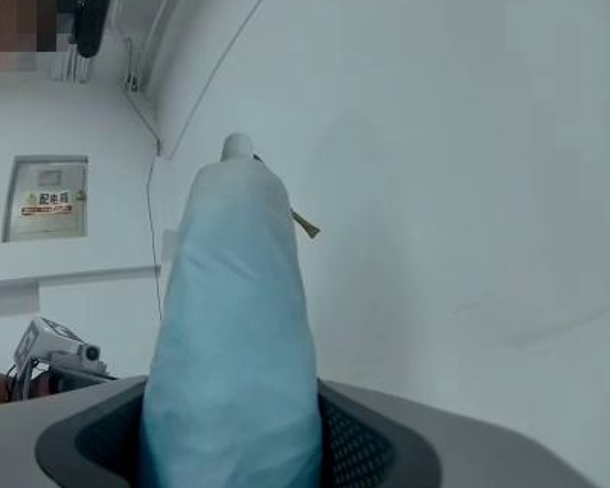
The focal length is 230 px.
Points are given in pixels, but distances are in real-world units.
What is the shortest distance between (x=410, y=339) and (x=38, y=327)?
22.60 inches

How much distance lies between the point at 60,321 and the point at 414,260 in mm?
1352

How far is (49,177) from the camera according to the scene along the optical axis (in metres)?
0.761

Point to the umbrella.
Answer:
(229, 354)

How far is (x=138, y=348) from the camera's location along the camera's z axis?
33.92 inches

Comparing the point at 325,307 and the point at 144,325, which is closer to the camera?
the point at 325,307

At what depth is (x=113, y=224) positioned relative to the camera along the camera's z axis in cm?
94.2

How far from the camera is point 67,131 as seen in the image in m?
0.876

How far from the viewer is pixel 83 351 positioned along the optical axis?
0.168 m

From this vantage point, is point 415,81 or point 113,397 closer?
point 113,397

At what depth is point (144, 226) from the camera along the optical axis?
1.062m

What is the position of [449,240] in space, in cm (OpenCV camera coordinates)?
(24.4, -1.0, 38.3)

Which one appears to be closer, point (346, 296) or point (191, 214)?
point (191, 214)

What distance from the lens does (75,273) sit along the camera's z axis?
2.401 feet

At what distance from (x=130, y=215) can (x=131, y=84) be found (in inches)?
46.77

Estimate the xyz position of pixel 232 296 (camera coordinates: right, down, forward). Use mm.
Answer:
(-27, 20, 84)

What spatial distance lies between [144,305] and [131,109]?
4.687ft

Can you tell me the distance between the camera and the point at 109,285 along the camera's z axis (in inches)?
33.82
